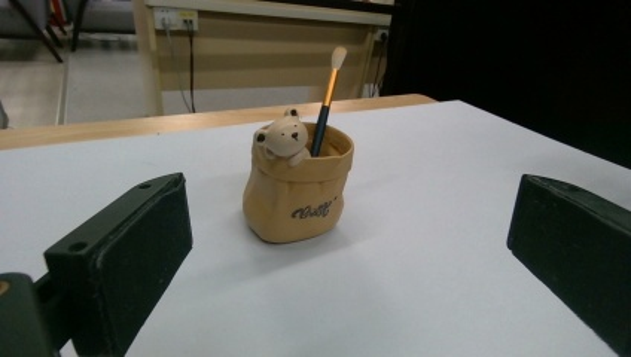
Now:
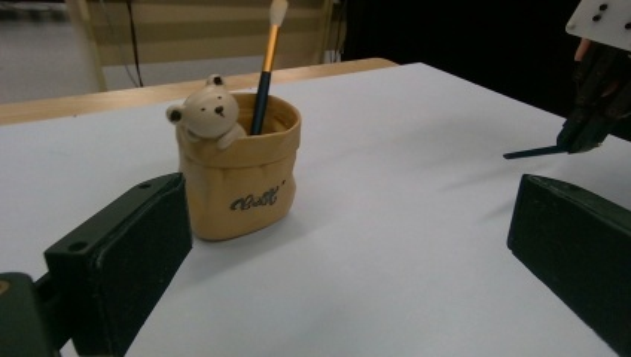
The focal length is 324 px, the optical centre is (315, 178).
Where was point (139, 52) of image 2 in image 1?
[194, 80]
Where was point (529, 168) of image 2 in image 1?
hidden
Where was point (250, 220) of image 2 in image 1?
[305, 228]
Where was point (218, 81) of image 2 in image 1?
[293, 112]
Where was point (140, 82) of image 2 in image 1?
[192, 106]
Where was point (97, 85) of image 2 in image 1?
[154, 107]
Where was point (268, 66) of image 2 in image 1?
[327, 101]
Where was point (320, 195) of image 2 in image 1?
[363, 214]
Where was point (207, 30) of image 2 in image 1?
[256, 62]
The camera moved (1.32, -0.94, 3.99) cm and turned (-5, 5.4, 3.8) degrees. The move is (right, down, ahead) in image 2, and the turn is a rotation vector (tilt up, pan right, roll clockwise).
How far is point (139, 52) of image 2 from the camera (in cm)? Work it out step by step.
Match in image 1: (194, 80)
Lens distortion: small
Corrected for the turn = (194, 80) rotated by (5, -5.4, -3.8) degrees = (146, 53)
Parallax in x = 146 - 139 = 7 px, too small to triangulate
Estimated depth: about 138.1 cm
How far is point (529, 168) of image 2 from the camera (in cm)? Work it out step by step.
Match in image 1: hidden, so can't triangulate
Estimated depth: about 35.8 cm
